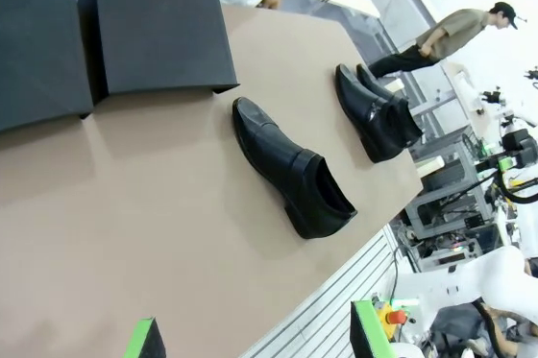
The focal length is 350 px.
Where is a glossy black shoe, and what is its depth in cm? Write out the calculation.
Position in the image: (318, 208)
Endpoints: (243, 98), (335, 231)
Size in pixels = sqrt((335 - 243)**2 + (231 - 98)**2) = 162 px
Real size ~ 26.9 cm
Distance from the camera = focal length * real size / size in pixels = 350 * 26.9 / 162 = 58.1 cm
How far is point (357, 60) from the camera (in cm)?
95.9
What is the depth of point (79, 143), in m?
0.400
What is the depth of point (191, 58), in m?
0.454
